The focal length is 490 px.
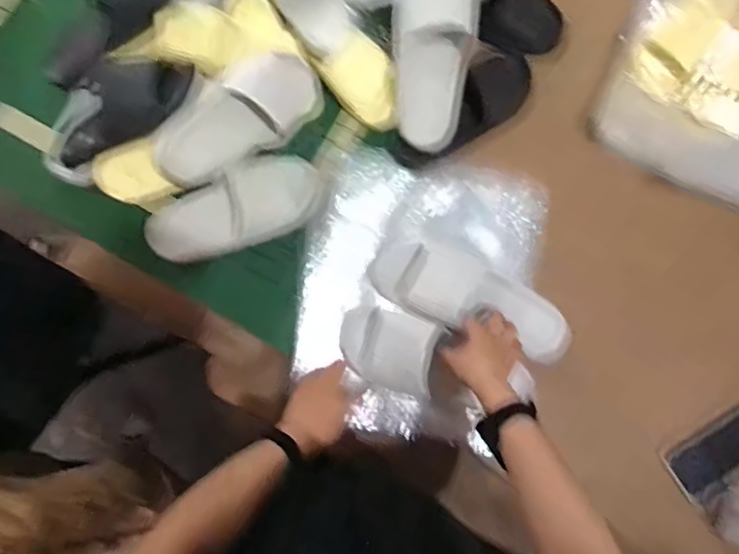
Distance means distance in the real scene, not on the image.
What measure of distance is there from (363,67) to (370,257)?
291 mm

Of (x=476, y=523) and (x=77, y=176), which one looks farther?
(x=77, y=176)

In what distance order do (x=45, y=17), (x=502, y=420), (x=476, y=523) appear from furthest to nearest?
(x=45, y=17)
(x=476, y=523)
(x=502, y=420)

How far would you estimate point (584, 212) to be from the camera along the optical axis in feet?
3.010

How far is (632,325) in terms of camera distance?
77.0cm

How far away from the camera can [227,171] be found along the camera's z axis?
27.84 inches

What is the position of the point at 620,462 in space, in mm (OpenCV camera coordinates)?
(358, 265, 695)

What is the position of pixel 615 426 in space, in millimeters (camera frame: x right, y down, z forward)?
(367, 222, 726)

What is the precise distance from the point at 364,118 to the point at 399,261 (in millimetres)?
226

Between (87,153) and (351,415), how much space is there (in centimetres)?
55.4

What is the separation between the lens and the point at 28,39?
84.1 centimetres

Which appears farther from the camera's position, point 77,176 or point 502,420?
point 77,176

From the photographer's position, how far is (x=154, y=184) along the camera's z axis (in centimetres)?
74.3

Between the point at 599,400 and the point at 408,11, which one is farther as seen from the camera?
the point at 599,400

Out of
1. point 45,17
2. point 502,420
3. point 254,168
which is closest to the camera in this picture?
point 502,420

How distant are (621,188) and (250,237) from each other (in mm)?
649

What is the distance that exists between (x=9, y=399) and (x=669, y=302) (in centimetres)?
120.2

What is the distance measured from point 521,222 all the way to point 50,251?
72.1 centimetres

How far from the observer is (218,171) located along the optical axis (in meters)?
0.702

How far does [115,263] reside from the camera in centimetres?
76.5

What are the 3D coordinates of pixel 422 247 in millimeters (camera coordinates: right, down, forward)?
(78, -44, 719)

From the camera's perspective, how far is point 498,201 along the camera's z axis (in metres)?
0.739

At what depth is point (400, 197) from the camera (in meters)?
0.760
